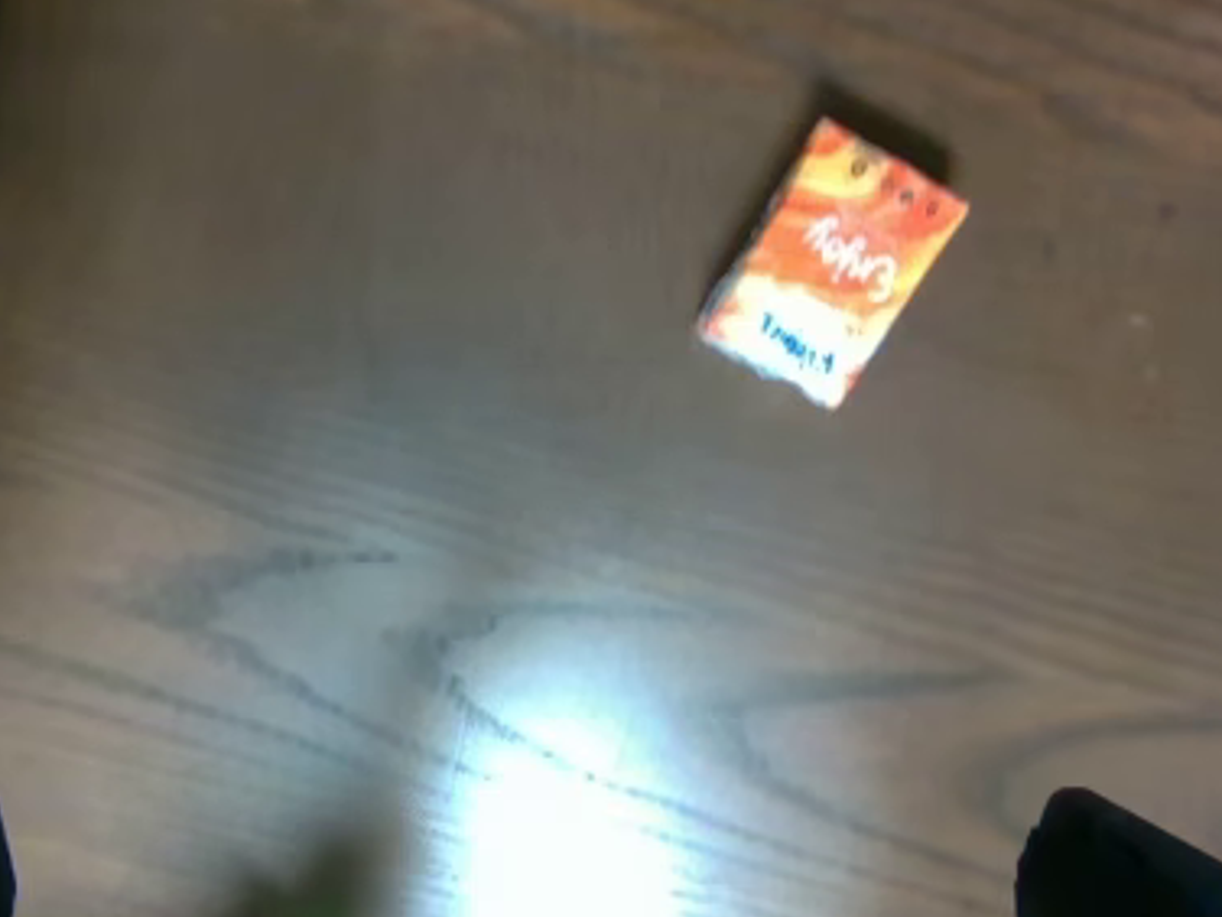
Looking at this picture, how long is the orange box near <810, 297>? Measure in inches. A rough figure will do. I'd guess 3 in.
